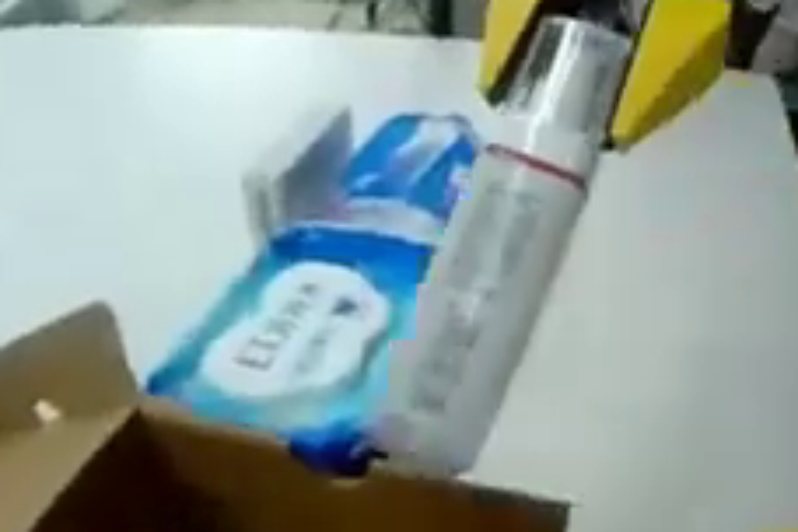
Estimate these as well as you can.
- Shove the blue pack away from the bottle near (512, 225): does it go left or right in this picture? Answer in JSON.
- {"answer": "left"}
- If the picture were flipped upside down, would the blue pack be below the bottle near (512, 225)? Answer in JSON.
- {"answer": "no"}
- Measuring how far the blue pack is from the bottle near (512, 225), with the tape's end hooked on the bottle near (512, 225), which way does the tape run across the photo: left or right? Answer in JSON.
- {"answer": "left"}
